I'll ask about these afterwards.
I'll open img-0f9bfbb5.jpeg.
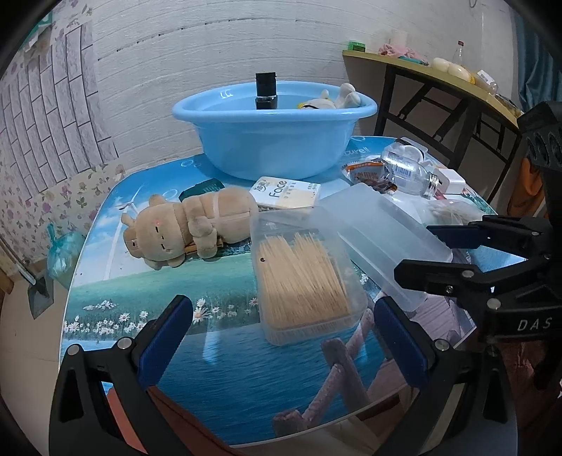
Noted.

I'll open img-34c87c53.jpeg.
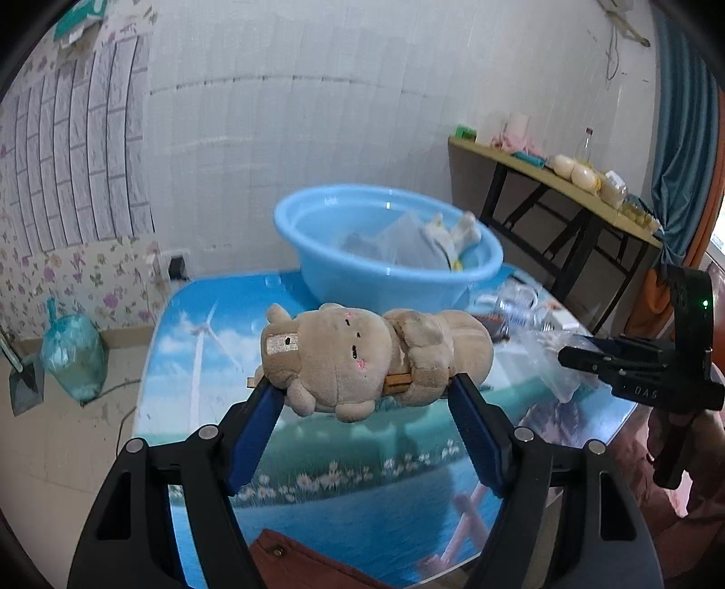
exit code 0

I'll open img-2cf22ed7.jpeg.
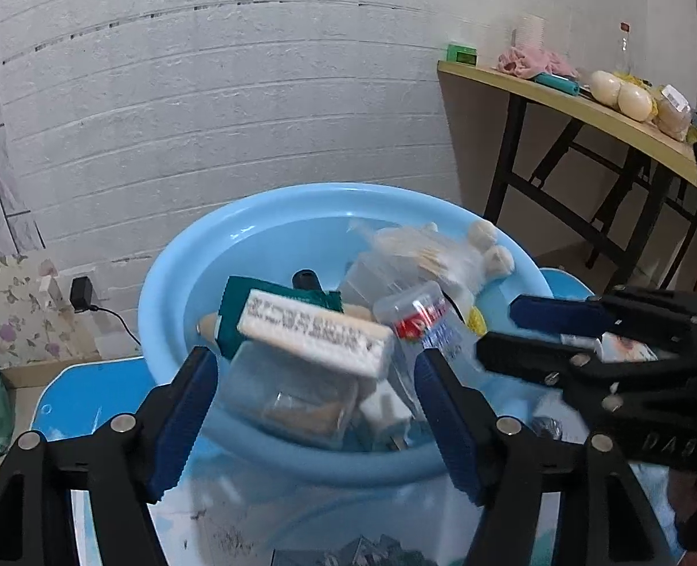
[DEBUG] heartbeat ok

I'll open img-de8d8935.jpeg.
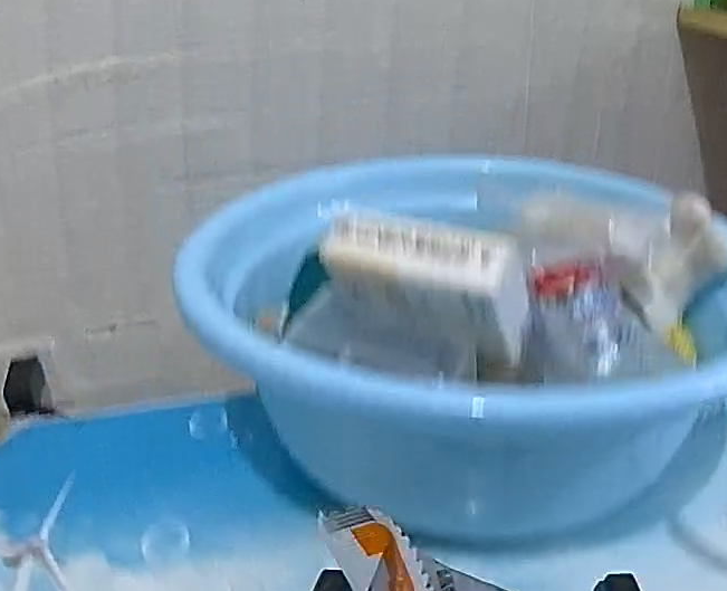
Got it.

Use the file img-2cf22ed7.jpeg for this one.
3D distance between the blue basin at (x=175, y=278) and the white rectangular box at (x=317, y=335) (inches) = 4.9
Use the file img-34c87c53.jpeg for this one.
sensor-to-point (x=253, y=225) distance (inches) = 28.9
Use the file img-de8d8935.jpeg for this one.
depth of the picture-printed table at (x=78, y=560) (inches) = 10.0
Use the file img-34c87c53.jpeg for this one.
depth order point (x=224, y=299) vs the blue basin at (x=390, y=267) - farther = point (x=224, y=299)
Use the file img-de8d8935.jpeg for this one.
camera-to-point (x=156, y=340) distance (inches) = 32.7
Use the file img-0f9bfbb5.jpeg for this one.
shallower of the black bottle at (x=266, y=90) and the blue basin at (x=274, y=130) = blue basin
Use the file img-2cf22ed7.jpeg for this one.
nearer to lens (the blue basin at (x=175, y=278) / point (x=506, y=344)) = point (x=506, y=344)
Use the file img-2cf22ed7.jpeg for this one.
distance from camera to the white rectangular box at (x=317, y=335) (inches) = 5.4
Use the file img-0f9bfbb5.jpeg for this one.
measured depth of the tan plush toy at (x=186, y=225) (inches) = 5.7
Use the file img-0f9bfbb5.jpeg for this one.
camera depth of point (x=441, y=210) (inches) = 8.2
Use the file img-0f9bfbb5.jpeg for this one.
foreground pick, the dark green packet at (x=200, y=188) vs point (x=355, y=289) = point (x=355, y=289)
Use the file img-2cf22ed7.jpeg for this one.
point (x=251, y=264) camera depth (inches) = 11.0
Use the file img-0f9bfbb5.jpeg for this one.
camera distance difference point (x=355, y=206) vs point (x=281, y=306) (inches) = 1.9
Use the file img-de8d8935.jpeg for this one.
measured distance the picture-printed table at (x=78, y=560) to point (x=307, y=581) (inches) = 3.9
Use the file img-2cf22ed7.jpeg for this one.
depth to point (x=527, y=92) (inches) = 18.4
